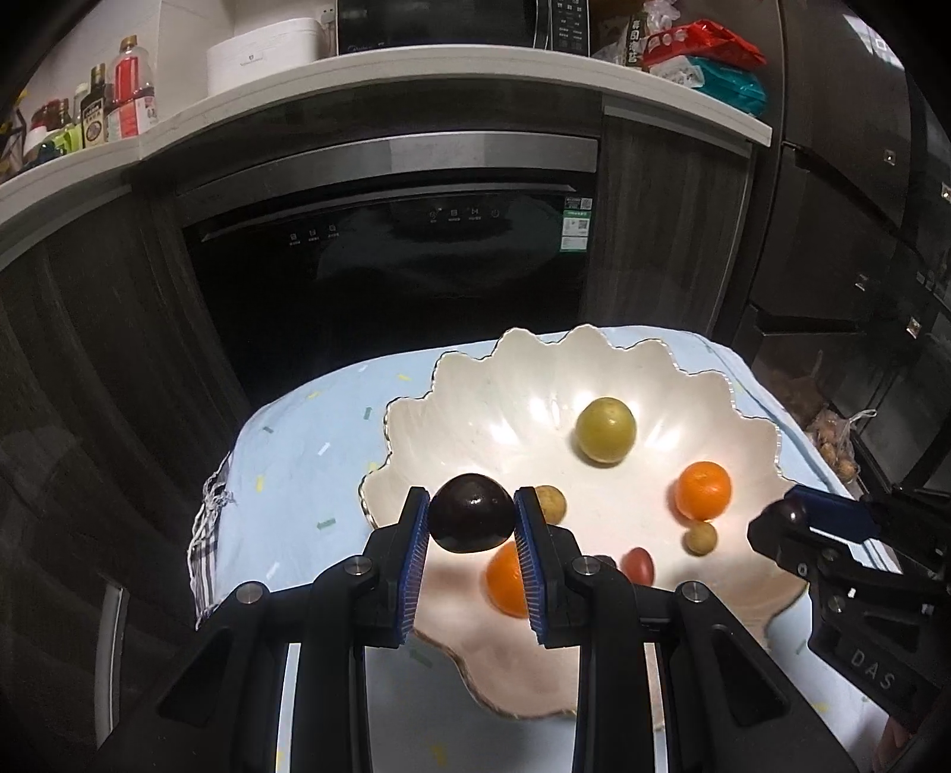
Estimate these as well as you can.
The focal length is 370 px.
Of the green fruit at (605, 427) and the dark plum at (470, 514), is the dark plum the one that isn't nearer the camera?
no
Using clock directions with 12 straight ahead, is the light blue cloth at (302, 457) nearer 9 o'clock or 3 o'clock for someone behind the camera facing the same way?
9 o'clock
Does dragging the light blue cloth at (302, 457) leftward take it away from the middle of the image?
yes
